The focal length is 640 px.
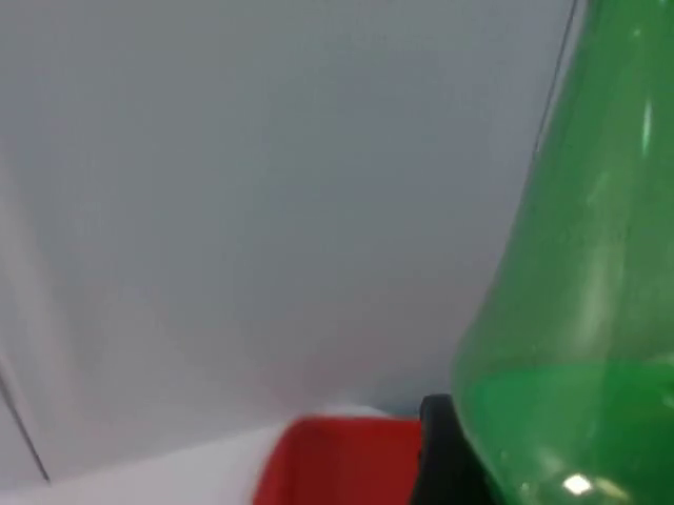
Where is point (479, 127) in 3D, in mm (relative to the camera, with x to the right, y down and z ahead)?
(91, -90, 426)

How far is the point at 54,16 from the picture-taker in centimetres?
31.2

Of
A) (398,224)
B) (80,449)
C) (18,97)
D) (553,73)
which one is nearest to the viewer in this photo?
(18,97)

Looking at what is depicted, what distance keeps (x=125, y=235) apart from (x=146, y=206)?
24mm

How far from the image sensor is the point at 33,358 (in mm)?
441

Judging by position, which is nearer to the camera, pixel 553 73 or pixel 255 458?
pixel 553 73

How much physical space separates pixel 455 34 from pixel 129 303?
0.882 ft

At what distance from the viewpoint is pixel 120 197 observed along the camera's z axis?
0.38m

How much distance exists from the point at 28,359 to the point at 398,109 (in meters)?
0.30

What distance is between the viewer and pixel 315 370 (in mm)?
539

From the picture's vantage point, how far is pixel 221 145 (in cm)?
38.0

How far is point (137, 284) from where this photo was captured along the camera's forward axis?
427 mm

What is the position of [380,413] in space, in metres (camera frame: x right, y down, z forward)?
(0.036, 0.136, 0.585)

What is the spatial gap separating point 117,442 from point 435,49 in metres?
0.38

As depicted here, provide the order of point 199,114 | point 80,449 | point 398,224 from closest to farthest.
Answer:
point 199,114
point 398,224
point 80,449

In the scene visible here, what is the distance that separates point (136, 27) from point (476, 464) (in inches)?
11.89

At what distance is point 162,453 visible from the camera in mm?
541

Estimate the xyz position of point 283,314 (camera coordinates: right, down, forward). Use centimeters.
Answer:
(-4.3, 3.8, 48.6)

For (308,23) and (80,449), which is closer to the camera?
(308,23)

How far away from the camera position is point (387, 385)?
58.4cm

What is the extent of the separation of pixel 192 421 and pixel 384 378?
0.556 ft

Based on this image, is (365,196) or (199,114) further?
(365,196)

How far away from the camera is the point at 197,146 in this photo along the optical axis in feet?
1.24
